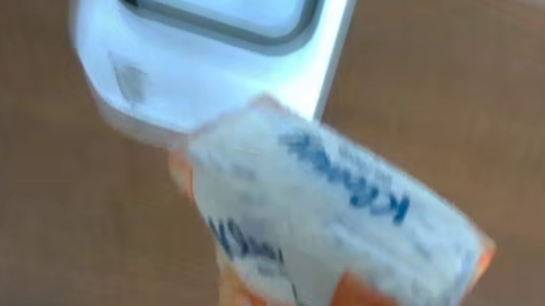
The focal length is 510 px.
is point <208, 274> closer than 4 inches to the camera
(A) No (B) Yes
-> (A)
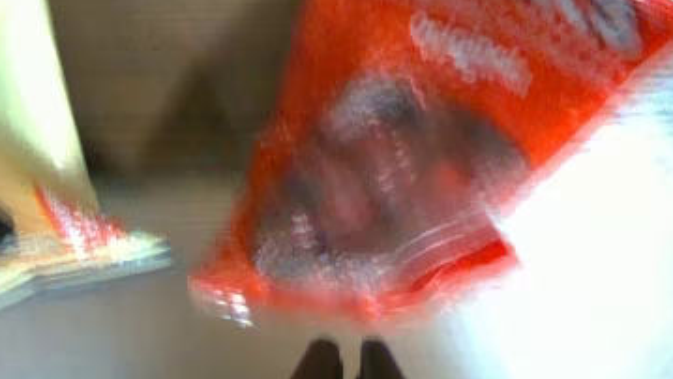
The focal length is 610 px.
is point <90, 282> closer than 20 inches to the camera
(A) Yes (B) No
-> (A)
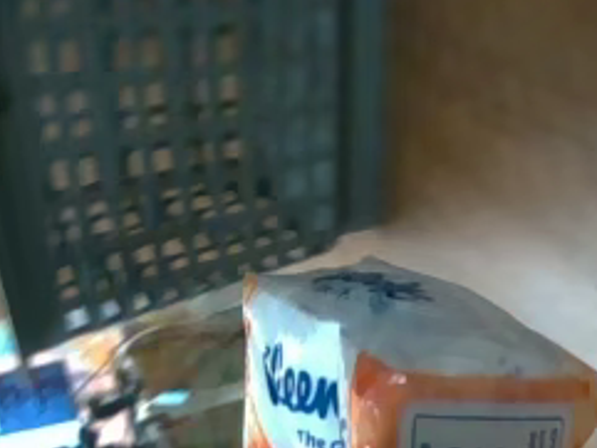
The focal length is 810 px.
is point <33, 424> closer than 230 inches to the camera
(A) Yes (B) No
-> (A)
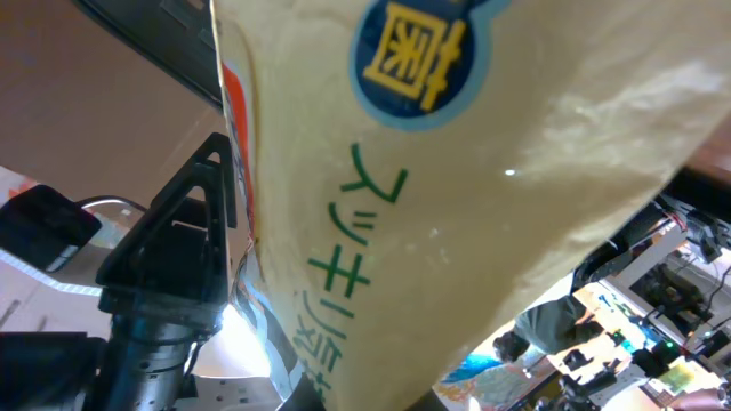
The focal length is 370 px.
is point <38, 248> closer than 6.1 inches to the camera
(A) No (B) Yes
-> (A)
